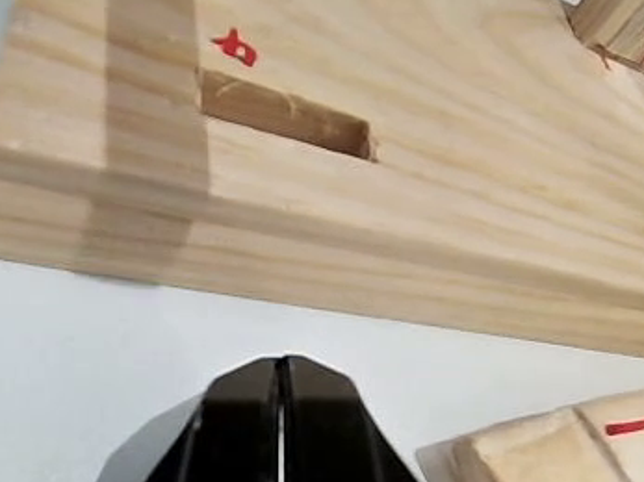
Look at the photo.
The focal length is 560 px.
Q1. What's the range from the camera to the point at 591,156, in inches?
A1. The point at 591,156 sits about 7.0 inches away.

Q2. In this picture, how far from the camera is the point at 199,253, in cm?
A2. Looks like 11.1 centimeters.

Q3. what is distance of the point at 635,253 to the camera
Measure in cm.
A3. I'd estimate 15.4 centimeters.

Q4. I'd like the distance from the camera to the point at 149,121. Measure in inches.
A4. About 4.0 inches.

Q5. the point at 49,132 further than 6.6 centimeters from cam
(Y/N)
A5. Y

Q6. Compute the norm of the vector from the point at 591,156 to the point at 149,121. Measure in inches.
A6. About 5.2 inches.

